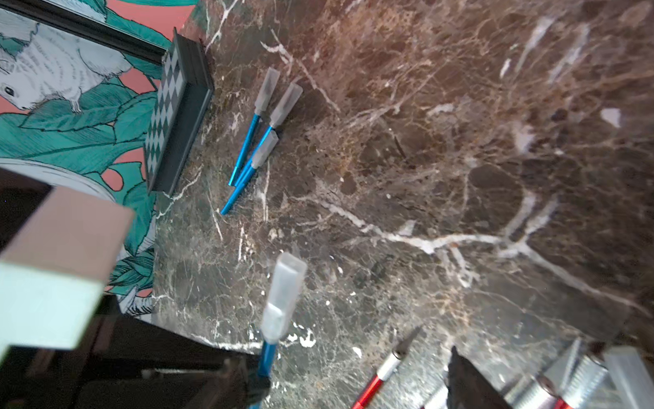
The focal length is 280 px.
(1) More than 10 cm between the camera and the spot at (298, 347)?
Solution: Yes.
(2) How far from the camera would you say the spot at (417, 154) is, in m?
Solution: 0.169 m.
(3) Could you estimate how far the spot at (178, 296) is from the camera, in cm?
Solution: 50.1 cm.
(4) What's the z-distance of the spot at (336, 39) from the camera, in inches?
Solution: 9.1 in.
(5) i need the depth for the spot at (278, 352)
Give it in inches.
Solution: 10.5 in.
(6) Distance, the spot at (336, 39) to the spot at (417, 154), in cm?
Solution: 12.5 cm.
